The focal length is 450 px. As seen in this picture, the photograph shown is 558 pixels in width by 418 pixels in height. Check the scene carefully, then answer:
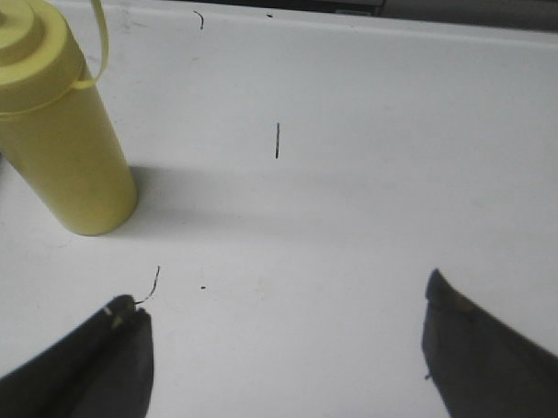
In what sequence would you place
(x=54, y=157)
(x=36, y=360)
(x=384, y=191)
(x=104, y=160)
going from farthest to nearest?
1. (x=384, y=191)
2. (x=104, y=160)
3. (x=54, y=157)
4. (x=36, y=360)

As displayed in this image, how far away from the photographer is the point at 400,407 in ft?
0.99

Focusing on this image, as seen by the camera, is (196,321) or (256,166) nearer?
(196,321)

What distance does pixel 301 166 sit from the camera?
1.265ft

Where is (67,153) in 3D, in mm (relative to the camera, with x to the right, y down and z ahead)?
(-118, -31, 254)

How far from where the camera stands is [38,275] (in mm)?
326

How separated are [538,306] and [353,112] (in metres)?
0.22

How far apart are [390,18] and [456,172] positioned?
0.19 meters

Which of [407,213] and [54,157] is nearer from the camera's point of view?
[54,157]

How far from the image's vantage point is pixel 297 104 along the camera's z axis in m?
0.42

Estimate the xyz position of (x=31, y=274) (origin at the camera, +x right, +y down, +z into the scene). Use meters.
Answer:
(-0.176, 0.046, 0.326)

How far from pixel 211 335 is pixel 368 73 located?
0.939 feet

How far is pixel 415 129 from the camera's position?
0.41m

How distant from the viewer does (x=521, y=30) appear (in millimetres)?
481

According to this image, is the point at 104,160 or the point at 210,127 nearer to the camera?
the point at 104,160

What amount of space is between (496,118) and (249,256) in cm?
26.8

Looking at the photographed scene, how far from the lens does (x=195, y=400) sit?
0.30m

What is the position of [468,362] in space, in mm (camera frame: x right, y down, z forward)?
(38, 31, 92)

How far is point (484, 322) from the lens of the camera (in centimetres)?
9.2

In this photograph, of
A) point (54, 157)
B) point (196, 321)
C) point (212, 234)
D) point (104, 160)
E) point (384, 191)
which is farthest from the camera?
point (384, 191)

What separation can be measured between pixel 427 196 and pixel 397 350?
0.433 ft

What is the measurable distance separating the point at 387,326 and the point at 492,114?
23.4cm

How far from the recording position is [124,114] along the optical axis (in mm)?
396
